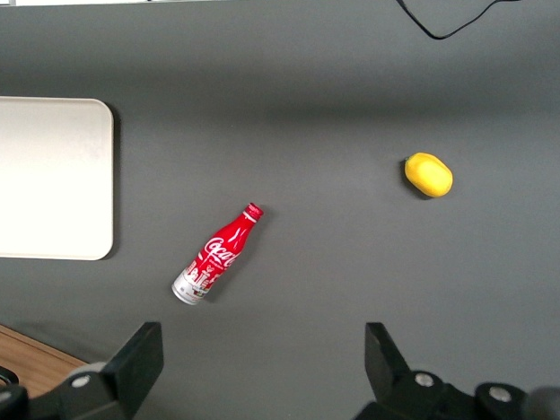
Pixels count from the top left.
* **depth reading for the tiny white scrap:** not in view
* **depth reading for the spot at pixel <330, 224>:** 58.2 cm
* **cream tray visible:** yes
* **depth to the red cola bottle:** 53.9 cm
